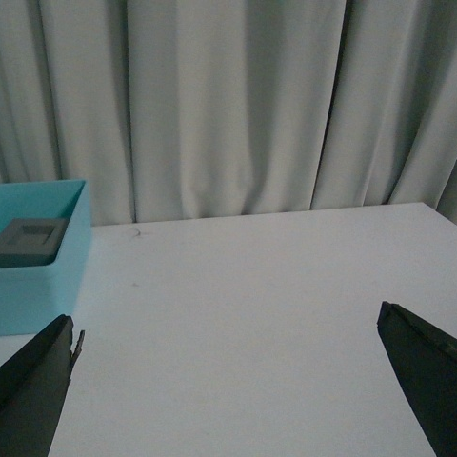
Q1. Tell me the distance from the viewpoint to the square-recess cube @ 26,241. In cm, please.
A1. 49.2 cm

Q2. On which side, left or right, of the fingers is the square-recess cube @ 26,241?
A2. Left

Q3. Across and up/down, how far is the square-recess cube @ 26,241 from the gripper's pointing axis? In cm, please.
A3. Left 21.0 cm, down 18.6 cm

